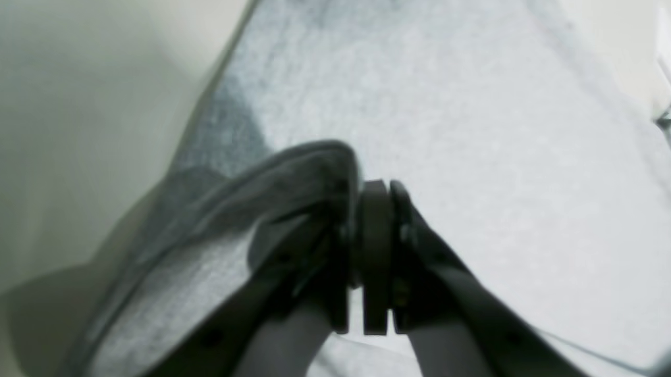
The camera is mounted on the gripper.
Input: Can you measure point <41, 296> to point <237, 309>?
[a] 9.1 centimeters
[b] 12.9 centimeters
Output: [a]
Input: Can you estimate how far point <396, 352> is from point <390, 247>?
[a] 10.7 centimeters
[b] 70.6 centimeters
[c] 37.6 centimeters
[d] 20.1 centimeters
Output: [a]
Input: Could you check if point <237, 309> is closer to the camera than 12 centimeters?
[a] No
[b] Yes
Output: [b]
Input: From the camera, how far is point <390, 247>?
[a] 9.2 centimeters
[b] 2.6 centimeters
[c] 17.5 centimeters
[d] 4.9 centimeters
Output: [a]
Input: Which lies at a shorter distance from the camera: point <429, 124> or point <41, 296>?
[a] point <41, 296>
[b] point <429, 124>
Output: [a]
